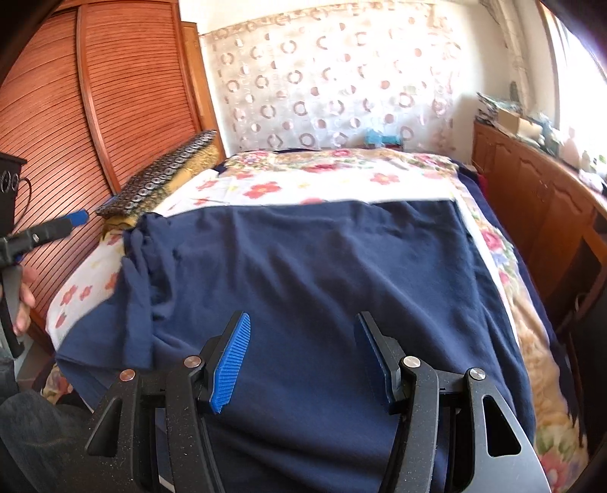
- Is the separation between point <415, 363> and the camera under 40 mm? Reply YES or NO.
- NO.
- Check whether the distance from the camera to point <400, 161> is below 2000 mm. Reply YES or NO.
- YES.
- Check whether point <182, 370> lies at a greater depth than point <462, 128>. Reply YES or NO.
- NO.
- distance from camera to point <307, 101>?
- 1718 mm.
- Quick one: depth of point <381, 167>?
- 1104 mm.
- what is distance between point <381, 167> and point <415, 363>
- 1208 mm.
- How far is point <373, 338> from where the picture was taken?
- 88 mm.
